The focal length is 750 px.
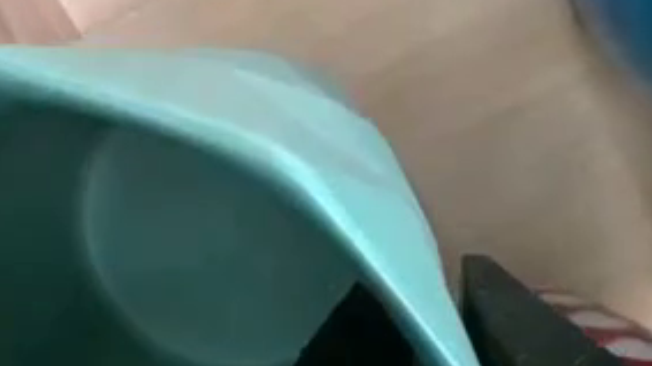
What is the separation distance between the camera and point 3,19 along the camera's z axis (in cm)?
21.9

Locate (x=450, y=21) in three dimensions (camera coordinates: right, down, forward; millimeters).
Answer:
(32, -42, 192)

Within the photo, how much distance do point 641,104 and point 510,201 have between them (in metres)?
0.046

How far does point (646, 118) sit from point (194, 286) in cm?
13.3

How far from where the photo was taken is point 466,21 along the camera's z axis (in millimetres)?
192

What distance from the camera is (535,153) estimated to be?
0.667ft

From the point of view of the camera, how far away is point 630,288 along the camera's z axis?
8.56 inches

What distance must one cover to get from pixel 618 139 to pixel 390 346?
153 millimetres

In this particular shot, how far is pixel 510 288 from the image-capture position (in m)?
0.093

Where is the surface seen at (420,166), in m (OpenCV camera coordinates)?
(0.026, -0.004, 0.199)

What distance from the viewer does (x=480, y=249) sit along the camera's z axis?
0.208 meters

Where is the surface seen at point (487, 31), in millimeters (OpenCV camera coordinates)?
(42, -40, 193)

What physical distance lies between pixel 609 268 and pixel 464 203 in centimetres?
5.0

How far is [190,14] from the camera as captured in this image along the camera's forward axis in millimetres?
225

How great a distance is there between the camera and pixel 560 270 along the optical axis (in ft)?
0.698

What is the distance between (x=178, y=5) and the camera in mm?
224
